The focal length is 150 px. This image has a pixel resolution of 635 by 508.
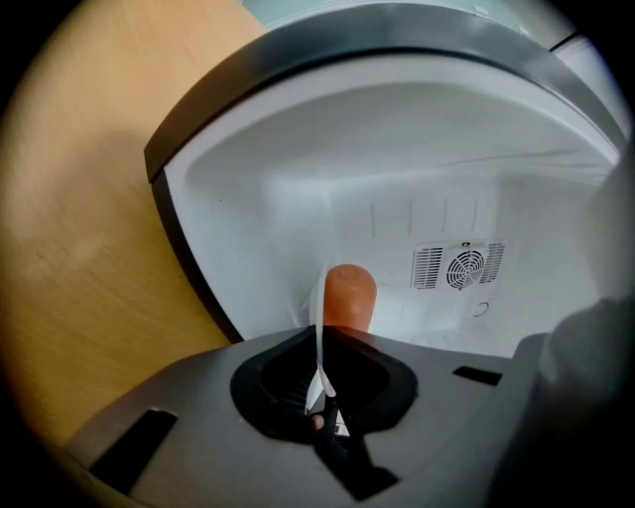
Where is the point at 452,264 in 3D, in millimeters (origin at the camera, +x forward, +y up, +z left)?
(215, -21, -241)

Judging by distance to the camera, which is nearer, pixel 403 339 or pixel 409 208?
pixel 409 208

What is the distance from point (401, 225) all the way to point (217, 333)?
0.268 m

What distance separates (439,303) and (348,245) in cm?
23.1

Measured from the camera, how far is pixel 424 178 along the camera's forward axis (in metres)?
0.179

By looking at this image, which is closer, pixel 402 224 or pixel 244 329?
pixel 244 329

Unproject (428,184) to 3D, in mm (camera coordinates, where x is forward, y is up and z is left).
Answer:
(180, 101, -161)

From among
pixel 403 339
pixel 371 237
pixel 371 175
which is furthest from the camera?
pixel 403 339

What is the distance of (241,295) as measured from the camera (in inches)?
3.10

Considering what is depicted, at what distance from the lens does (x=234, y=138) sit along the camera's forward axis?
0.124 feet

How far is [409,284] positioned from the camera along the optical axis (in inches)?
10.09

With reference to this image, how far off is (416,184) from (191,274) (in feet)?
0.892

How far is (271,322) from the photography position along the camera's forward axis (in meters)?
0.099

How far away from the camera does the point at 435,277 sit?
0.236 metres

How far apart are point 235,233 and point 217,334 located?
0.094 meters

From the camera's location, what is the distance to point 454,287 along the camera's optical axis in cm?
23.1

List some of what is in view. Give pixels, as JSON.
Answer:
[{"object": "fan vent", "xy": [458, 267]}, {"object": "food", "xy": [349, 297]}]

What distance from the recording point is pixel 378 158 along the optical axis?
167mm
